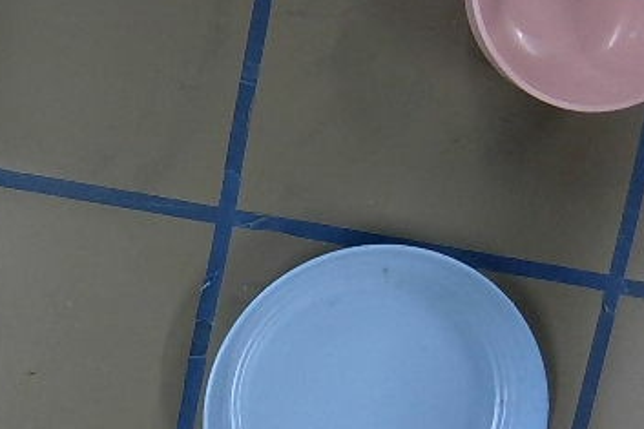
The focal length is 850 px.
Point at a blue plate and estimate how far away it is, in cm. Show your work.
Position in the image: (374, 411)
Edge pixels: (203, 414), (548, 414)
Size in pixels = 548 - 203 = 345 px
True size: about 20.2 cm
Depth = focal length * true size / size in pixels = 850 * 20.2 / 345 = 49.8 cm
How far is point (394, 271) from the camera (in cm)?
49.3
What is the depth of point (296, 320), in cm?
49.7
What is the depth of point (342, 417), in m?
0.51
